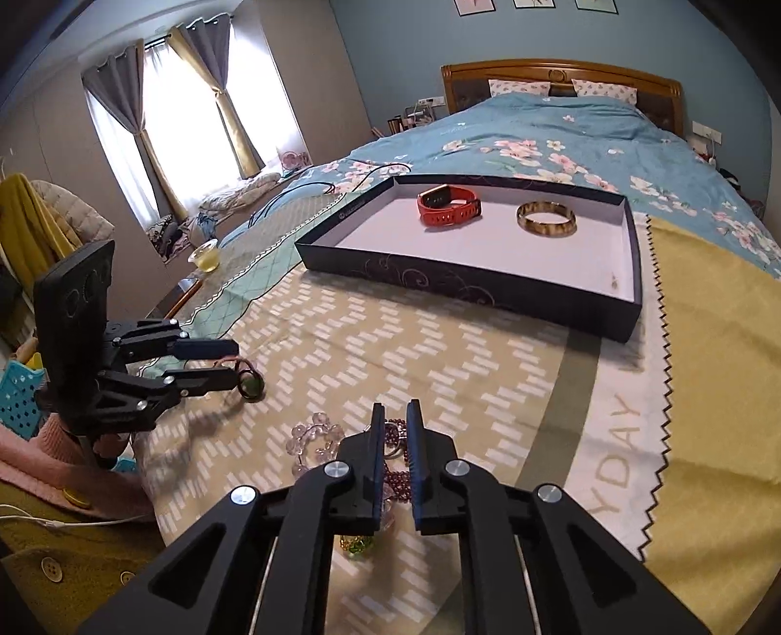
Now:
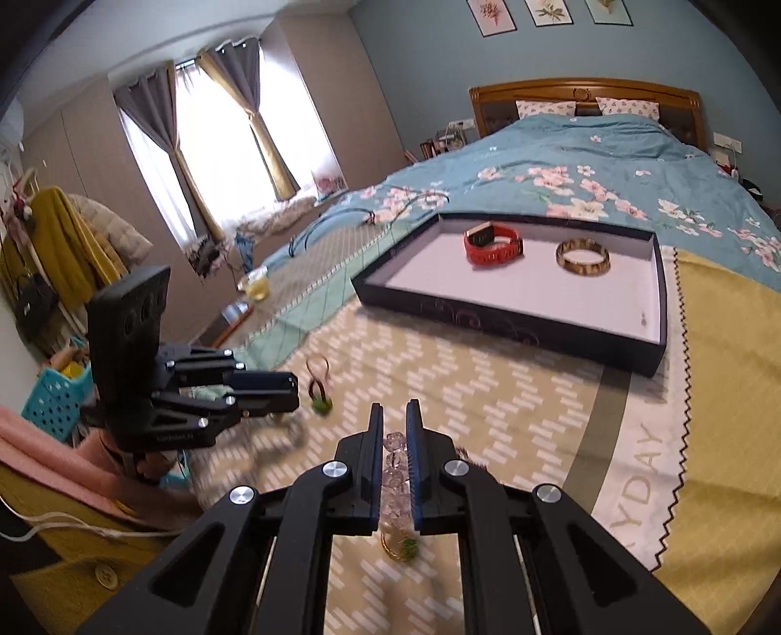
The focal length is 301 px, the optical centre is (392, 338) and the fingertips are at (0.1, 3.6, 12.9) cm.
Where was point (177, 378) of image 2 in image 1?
[123, 354]
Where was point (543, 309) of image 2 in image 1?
[500, 266]
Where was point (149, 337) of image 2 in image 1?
[94, 315]
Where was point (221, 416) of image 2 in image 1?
[160, 396]
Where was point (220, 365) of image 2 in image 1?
[165, 335]
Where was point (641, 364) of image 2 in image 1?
[613, 327]
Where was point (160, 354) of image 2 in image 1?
[107, 332]
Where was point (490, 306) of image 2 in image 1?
[440, 262]
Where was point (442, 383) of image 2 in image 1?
[384, 347]
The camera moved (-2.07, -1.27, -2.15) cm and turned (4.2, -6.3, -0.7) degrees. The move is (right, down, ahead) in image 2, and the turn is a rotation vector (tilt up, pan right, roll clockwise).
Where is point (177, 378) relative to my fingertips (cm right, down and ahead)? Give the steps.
In image 1: (123, 354)
Lens distortion: too large to triangulate
Depth ≈ 19.6 cm
Right of the camera ≈ -17.4 cm
Down from the camera ≈ 3.3 cm
Offset = (right, down, depth) - fingertips = (-17.4, 3.3, 19.6) - (0.1, 3.6, 12.9) = (-17.5, -0.3, 6.7) cm
Would the fingertips close on that exact spot? no
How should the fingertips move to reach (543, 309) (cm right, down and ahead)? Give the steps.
In image 1: (500, 266)
Lens distortion: small
Without the rotation = (500, 266) rotated by (-4.2, 6.3, 0.7) degrees = (538, 288)
Shift in y = 288 - 309 = -21 px
Pixels from centre = 288 - 338 = -50 px
Depth = (focal length · move down - pixels from centre · move ahead) / shift = (301 · (-1.27) - (-50) · (-2.15)) / (-21) = (-382.27 - 107.5) / (-21) = -489.77 / (-21) = 23.3 cm
Right of the camera ≈ 12.9 cm
Down from the camera ≈ -2.5 cm
Offset = (right, down, depth) - fingertips = (12.9, -2.5, 23.3) - (0.1, 3.6, 12.9) = (12.8, -6.1, 10.4) cm
Would the fingertips close on that exact spot? no
